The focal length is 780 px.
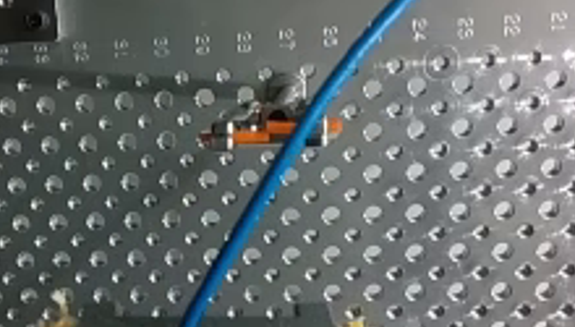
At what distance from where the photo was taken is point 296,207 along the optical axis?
0.39 m

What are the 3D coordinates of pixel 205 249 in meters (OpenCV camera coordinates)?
(-0.041, 0.044, 0.395)

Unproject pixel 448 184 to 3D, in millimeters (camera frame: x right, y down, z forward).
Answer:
(76, 11, 388)

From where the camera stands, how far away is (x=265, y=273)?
397mm

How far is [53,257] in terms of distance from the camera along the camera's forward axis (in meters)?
0.40

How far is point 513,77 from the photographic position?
14.98 inches

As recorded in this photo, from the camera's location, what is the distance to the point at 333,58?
380mm

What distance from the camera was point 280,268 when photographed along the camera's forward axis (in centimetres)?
39.6

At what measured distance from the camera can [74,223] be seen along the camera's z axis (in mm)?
395

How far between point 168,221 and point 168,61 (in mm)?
79

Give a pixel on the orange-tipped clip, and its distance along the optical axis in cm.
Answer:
[252, 134], 22.7 cm

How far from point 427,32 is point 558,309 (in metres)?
0.15

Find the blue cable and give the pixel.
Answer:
(265, 184)

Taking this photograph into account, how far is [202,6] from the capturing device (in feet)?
1.24

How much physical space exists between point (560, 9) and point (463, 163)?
0.256 feet

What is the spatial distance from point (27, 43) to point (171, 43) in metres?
0.07
